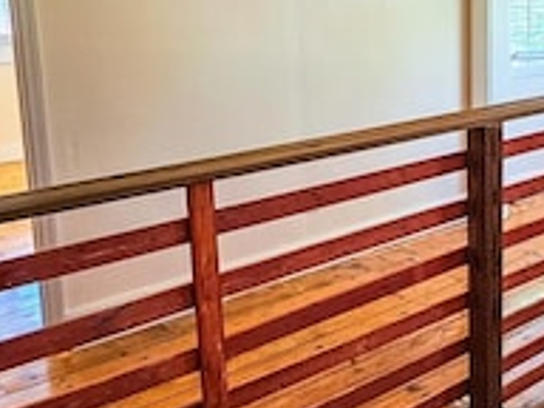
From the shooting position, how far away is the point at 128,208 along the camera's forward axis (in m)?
3.31

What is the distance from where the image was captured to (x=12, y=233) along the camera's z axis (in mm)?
5076

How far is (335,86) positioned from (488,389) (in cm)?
186

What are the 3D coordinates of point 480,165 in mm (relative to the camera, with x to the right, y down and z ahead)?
(595, -103, 1987)

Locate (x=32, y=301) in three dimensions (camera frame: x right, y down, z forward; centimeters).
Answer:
(-104, 42, 401)

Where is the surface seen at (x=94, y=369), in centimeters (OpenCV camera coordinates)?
(-60, 60, 318)

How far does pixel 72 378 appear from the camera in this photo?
3.13 m

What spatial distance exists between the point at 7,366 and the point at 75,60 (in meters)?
1.71

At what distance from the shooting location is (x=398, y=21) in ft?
12.2

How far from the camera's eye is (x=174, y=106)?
3293 millimetres

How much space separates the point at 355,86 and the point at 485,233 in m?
1.80

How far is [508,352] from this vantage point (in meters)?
2.50

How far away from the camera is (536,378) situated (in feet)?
7.90

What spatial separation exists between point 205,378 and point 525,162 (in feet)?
10.4

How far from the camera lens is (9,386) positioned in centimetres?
312

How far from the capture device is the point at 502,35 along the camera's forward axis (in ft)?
12.9
